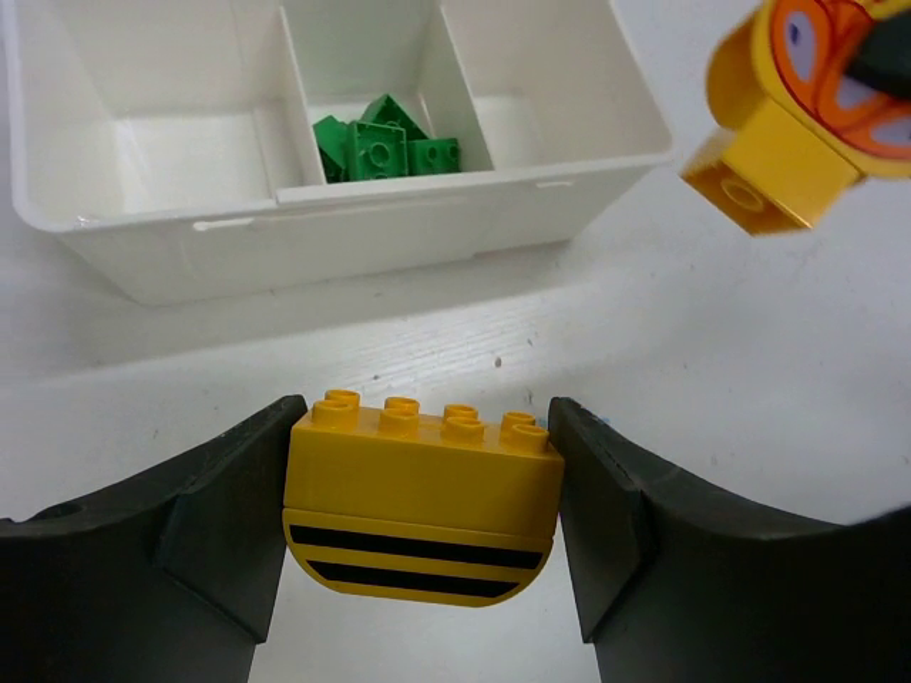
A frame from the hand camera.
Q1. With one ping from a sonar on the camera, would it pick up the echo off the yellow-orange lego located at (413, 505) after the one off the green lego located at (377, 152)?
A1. No

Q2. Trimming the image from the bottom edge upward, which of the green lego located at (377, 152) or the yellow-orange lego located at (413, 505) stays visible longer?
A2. The green lego

